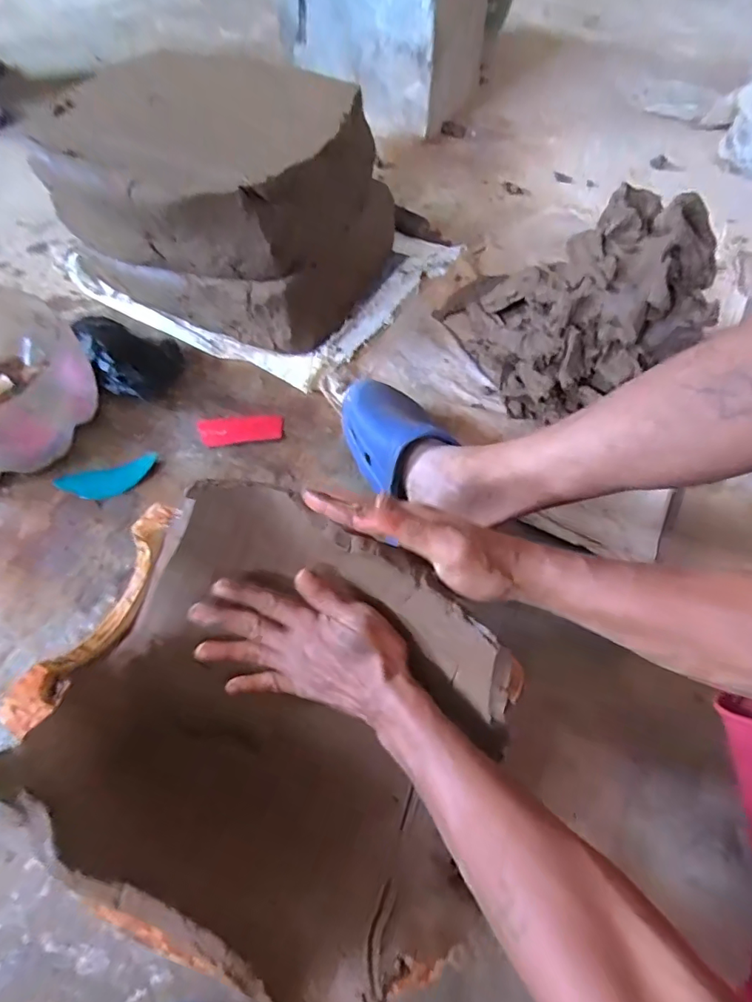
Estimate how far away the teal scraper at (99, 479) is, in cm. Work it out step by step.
Endpoints: (55, 487), (158, 459)
True size ≈ 13.3 cm
Apparent size = √((158 - 55)² + (487 - 459)²) = 107 px
Focal length ≈ 500 px
Distance from the camera = focal length · true size / apparent size = 500 · 13.3 / 107 = 62.1 cm
